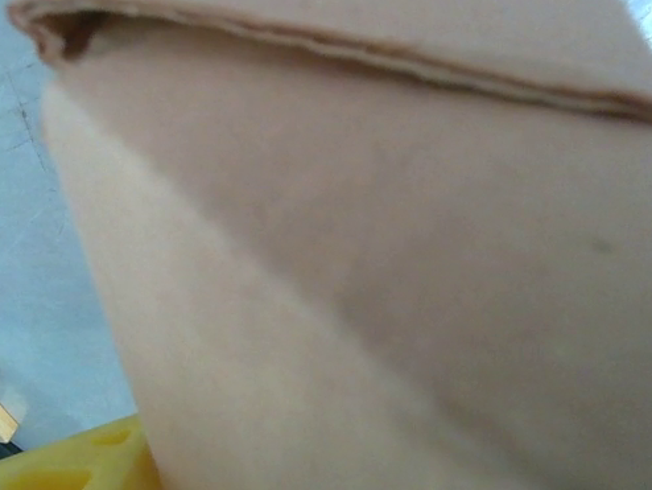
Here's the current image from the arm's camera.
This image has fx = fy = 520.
<question>What distance is the point at (188,457) from the camera at?</question>
<answer>6.4 centimeters</answer>
<question>What distance is the point at (119,428) from the camera at?</question>
<answer>8.0 centimeters</answer>
<question>What distance is the point at (24,404) from the camera at?</question>
<answer>32.2 centimeters</answer>
<question>What distance is the point at (74,287) from the camera at?</question>
<answer>22.4 centimeters</answer>
<question>What distance is the point at (56,370) from the camera at?</question>
<answer>28.2 centimeters</answer>
<question>What distance is the point at (7,276) from the camera at?</question>
<answer>22.7 centimeters</answer>
<question>need distance the point at (7,276) to the point at (17,392)</question>
<answer>12.5 centimeters</answer>
<question>Distance of the point at (17,392) from camera < 50 centimeters? Yes or no?</question>
<answer>yes</answer>
